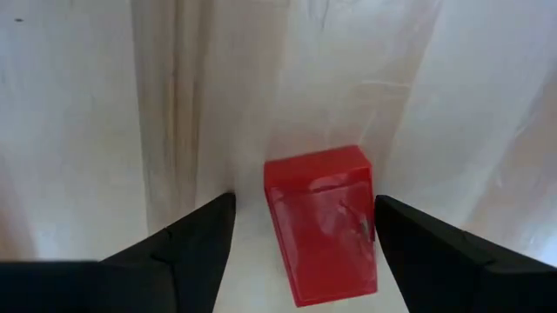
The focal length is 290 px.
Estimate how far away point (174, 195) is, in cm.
11.3
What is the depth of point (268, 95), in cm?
9.7
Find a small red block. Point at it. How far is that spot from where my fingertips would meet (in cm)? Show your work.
Where the fingertips would meet: pixel (306, 206), depth: about 10.9 cm
Small red block: pixel (322, 222), depth: about 10.2 cm
Ahead = object depth - fingertip depth = 10.2 - 10.9 = -0.7 cm
Right of the fingertips: about 0.5 cm
Down from the fingertips: about 0.4 cm
Distance = sqrt(ahead^2 + right^2 + down^2) = sqrt((-0.7)^2 + 0.5^2 + 0.4^2) = 0.9 cm
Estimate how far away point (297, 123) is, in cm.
10.2
